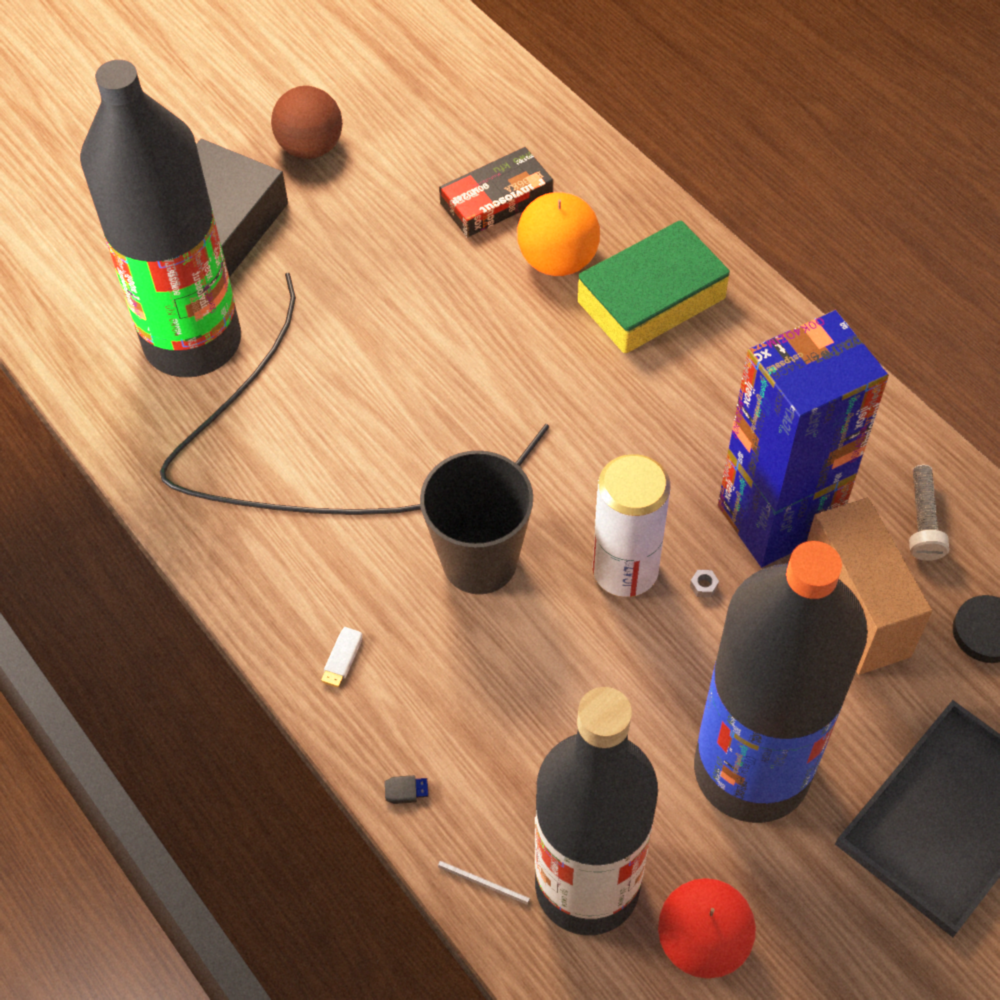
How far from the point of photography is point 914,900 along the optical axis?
3.777 ft

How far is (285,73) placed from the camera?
160.4 centimetres

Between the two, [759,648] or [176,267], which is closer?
[759,648]

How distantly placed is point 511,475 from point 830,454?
9.51 inches

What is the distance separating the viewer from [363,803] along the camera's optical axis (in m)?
1.206

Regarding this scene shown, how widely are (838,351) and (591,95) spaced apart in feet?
5.429

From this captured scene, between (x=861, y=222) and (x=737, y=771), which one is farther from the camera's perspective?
(x=861, y=222)

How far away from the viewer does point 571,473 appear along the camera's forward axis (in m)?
1.355

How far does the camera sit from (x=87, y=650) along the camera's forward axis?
217.7cm

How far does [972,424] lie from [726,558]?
1.162 meters

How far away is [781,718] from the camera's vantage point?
103.5 centimetres

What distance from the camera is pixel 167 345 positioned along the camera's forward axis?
1.374 meters

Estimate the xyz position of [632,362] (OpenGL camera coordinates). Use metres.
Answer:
(0.115, 0.120, -1.414)

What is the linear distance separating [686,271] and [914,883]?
0.554 meters

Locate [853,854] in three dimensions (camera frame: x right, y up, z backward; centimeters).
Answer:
(25.5, -25.6, -117.3)

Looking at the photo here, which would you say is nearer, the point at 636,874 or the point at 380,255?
the point at 636,874

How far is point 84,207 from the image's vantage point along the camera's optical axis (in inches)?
59.68
